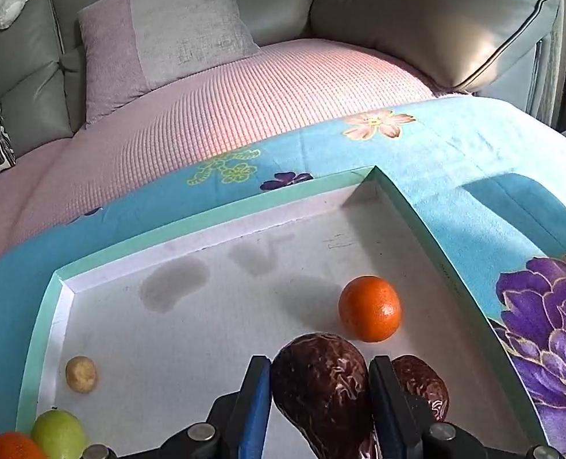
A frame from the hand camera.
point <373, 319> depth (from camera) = 17 cm
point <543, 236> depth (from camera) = 20 cm
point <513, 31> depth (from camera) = 38 cm
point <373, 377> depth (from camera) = 10 cm
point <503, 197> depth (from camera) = 24 cm
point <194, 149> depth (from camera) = 44 cm
